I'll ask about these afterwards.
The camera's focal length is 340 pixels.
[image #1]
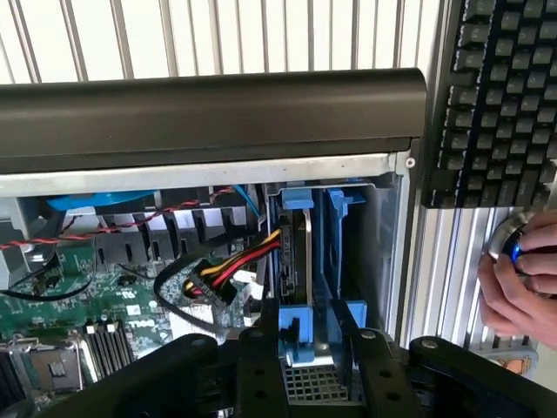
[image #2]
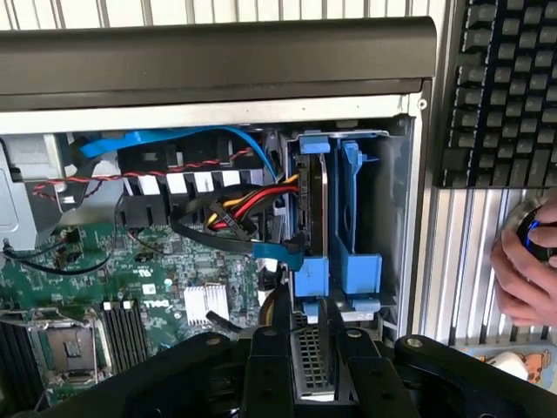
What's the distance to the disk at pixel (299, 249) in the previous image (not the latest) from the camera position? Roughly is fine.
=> 20 cm.
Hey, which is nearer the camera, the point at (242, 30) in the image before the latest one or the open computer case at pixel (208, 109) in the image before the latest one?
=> The open computer case at pixel (208, 109) in the image before the latest one.
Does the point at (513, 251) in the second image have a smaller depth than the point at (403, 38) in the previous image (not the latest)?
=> No.
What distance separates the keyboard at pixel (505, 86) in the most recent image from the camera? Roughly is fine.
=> 31 cm.
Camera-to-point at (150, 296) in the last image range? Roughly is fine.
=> 37 cm.
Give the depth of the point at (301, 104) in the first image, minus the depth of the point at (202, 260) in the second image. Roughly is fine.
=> -21 cm.
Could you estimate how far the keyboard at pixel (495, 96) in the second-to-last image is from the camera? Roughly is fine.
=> 29 cm.
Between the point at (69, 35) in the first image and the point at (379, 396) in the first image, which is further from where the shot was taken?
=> The point at (69, 35) in the first image.
